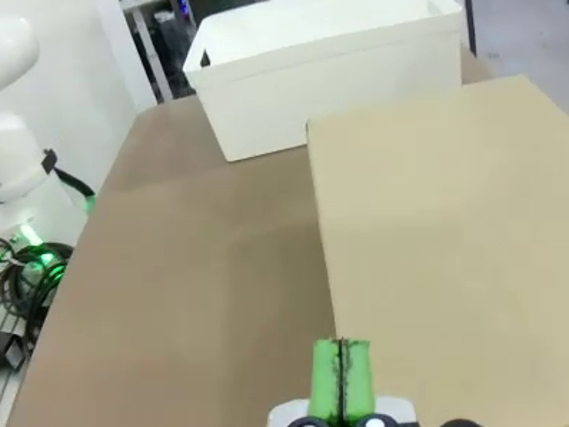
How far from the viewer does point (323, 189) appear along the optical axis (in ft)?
1.245

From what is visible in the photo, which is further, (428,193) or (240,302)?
(240,302)

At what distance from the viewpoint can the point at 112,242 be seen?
2.026ft

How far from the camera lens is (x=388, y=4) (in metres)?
0.771

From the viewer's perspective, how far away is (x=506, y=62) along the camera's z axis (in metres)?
2.796

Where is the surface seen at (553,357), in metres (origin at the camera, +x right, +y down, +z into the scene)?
(0.130, 0.071, 0.221)

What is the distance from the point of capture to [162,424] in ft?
1.285

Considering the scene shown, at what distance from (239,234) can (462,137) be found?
0.273 m

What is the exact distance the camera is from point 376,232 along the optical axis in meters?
0.328

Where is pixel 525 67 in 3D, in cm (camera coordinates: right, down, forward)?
(139.2, -84.6, 269.5)

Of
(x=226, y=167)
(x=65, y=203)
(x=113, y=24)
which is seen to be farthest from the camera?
(x=113, y=24)

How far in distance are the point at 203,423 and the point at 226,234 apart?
0.770 ft

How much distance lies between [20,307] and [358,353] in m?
0.730

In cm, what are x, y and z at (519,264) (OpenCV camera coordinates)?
(13.3, 3.0, 27.2)

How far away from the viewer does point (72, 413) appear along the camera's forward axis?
0.421m

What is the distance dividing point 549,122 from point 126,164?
605 millimetres

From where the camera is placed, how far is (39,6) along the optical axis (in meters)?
1.557

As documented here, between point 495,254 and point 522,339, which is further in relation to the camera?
point 495,254

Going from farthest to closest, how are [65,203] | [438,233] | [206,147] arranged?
[65,203] → [206,147] → [438,233]

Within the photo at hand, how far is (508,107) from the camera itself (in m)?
0.405

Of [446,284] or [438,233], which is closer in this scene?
[446,284]

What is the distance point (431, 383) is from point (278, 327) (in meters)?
0.227
